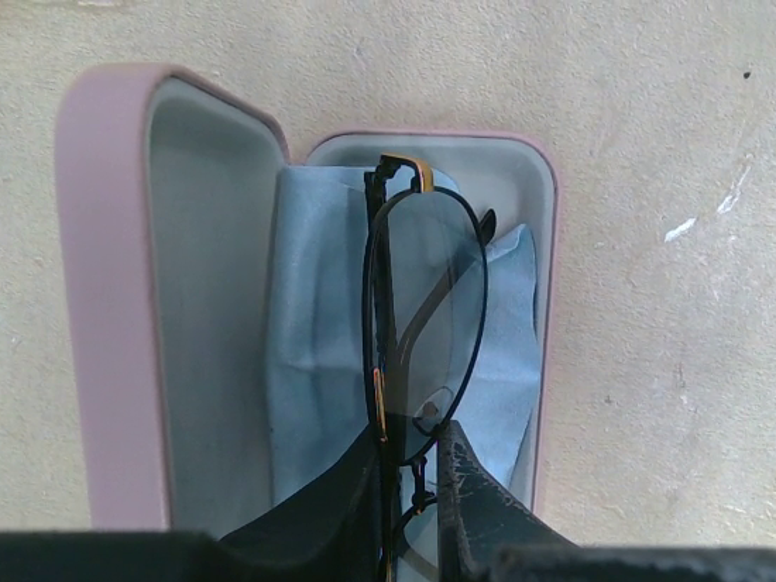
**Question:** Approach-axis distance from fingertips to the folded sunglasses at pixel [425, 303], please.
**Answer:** 1.8 centimetres

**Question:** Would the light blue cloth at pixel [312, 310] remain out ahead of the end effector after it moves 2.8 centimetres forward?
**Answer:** No

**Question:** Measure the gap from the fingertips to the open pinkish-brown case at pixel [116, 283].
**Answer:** 8.7 centimetres

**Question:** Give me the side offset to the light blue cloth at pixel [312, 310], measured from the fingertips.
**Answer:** Left by 2.4 centimetres

